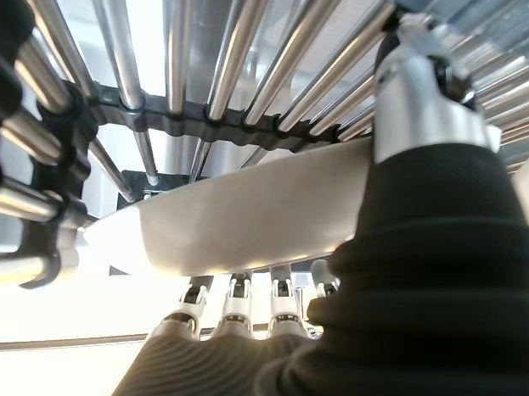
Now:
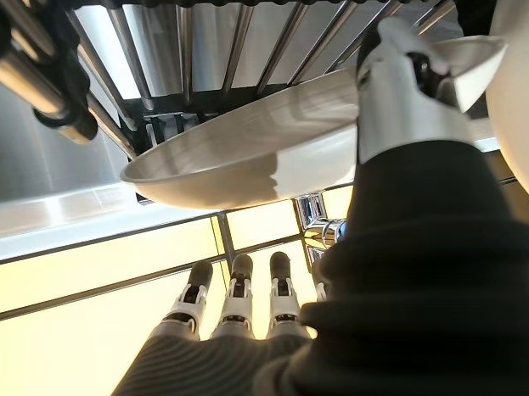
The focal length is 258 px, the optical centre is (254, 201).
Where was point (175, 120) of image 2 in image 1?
hidden
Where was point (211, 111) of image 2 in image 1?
hidden
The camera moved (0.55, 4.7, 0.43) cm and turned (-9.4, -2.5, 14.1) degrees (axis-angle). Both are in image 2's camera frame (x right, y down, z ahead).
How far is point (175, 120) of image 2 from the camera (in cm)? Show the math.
In image 1: hidden, so can't triangulate
Depth by eye ≈ 22.9 cm
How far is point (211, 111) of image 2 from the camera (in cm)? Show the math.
In image 1: hidden, so can't triangulate
Depth by eye ≈ 23.3 cm
